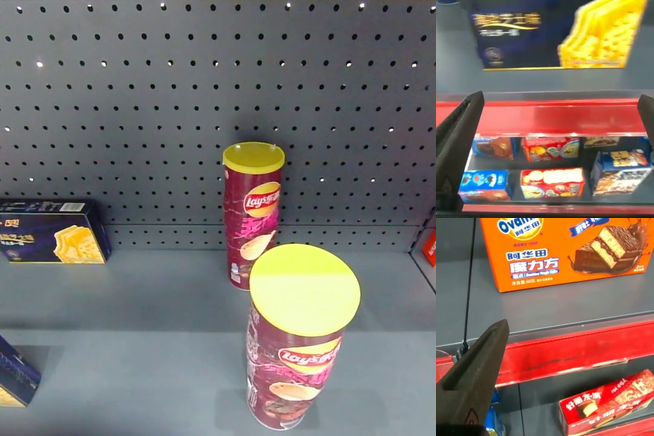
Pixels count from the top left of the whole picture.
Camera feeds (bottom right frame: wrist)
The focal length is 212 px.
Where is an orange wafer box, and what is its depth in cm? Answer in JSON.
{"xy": [571, 250], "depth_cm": 21.6}
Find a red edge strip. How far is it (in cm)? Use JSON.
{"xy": [583, 349], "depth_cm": 21.2}
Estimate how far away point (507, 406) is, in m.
0.56
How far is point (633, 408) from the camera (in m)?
0.52
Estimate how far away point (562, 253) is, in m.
0.21
